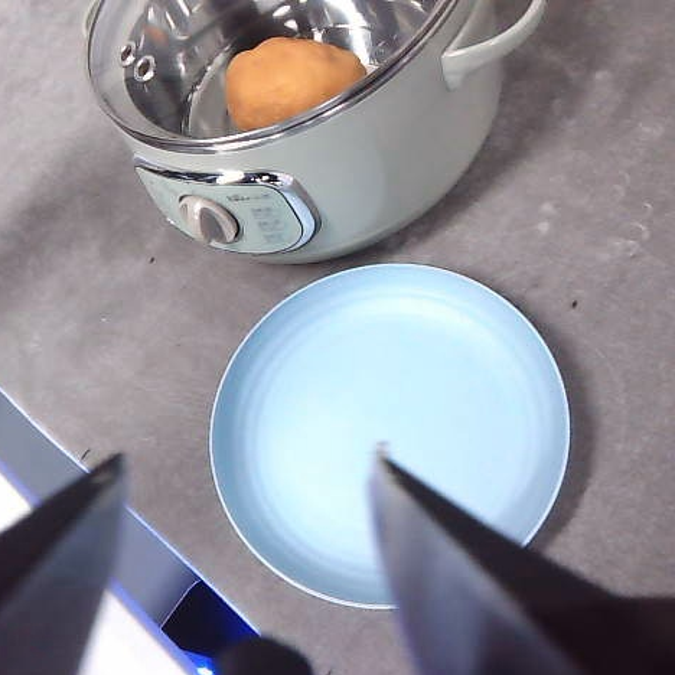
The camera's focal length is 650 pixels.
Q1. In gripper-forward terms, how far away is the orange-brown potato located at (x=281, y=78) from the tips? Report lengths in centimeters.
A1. 30.6 centimeters.

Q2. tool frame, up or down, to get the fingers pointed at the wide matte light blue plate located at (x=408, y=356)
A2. Down.

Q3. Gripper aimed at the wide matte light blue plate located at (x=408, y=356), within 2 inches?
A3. No.

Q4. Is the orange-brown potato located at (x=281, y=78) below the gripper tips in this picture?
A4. No.

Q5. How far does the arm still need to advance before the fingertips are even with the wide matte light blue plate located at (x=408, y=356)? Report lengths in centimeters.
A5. 24.8 centimeters.

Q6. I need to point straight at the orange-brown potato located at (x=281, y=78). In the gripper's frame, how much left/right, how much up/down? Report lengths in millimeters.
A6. 20 millimeters right / 79 millimeters up.

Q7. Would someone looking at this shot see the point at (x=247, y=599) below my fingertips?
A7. Yes.

